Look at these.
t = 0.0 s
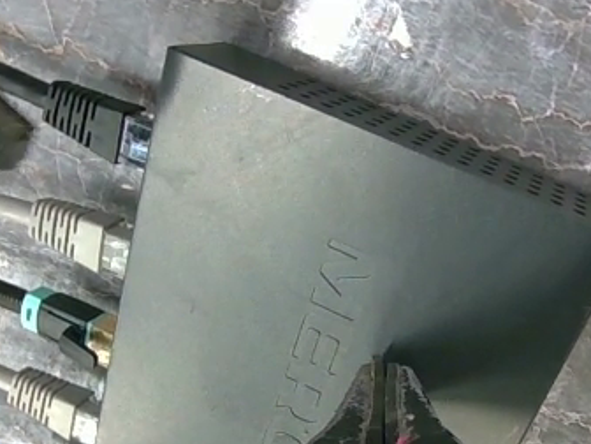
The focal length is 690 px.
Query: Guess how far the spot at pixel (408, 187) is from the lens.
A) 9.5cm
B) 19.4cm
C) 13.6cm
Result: C
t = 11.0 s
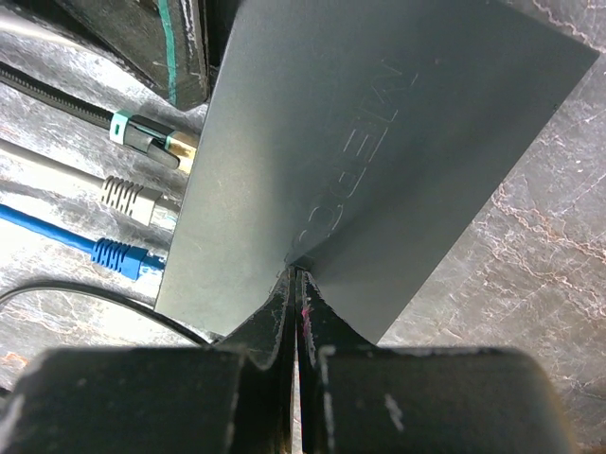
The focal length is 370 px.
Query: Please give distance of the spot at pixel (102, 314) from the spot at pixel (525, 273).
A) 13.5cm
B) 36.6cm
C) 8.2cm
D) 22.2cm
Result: D
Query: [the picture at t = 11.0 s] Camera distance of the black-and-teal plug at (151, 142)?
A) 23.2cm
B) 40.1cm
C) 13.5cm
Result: C
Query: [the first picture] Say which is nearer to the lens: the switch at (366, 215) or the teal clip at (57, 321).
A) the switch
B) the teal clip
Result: A
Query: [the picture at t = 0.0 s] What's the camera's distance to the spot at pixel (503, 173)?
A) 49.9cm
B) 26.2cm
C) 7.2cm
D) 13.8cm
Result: D
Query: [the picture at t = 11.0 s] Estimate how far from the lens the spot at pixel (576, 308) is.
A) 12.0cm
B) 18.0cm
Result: B
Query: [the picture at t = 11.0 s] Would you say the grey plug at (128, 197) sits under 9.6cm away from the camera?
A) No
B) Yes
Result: A
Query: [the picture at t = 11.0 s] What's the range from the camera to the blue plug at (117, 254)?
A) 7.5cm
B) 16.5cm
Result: B
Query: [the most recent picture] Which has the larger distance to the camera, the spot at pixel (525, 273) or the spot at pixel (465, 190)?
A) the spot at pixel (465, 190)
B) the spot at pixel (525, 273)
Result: B
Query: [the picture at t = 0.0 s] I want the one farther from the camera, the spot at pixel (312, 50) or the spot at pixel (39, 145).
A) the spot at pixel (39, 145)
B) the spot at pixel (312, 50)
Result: A
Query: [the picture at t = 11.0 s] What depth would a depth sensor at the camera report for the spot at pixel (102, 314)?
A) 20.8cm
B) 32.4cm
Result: A
